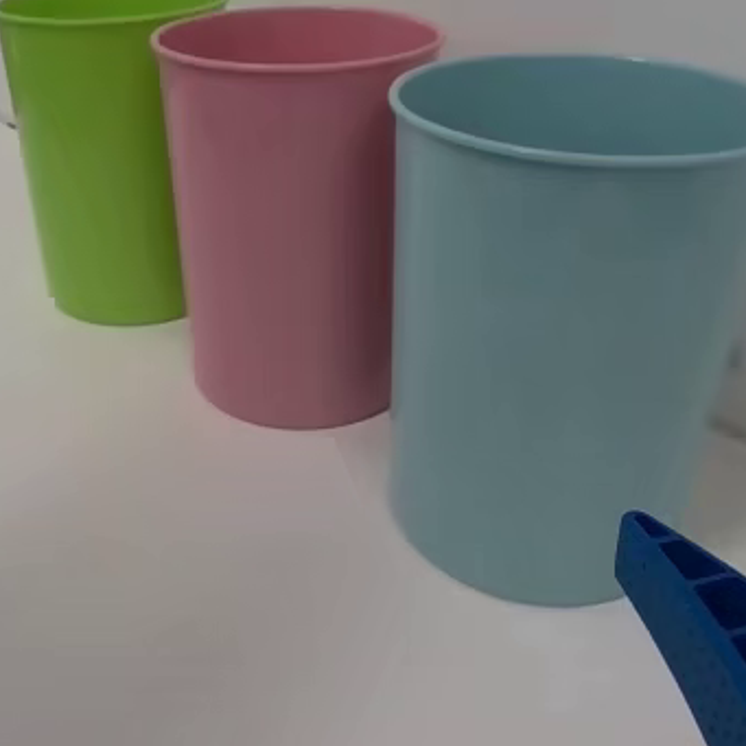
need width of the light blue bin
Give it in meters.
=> Somewhere near 0.143m.
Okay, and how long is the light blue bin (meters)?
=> Estimated 0.265m.
